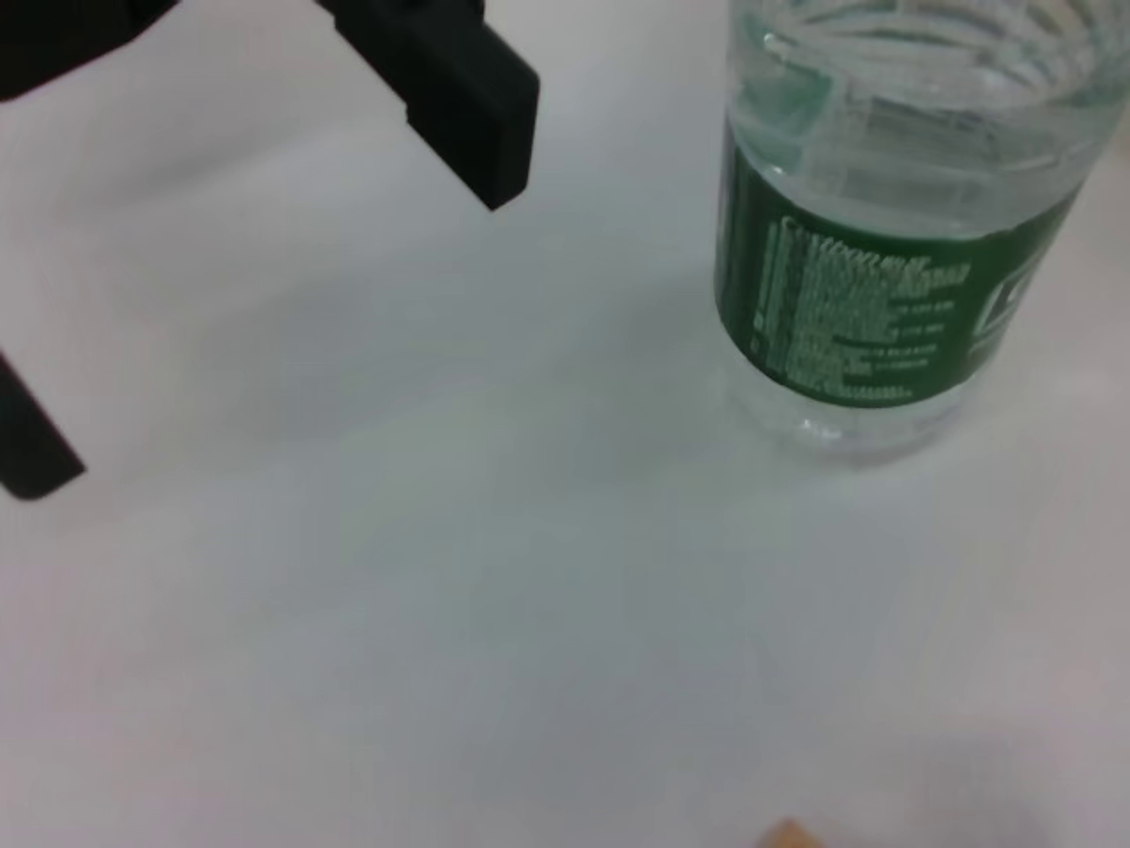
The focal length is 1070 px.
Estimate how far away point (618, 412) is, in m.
0.241
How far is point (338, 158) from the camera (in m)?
0.284
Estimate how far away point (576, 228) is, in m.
0.267
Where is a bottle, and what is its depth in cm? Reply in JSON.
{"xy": [915, 142], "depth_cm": 14.9}
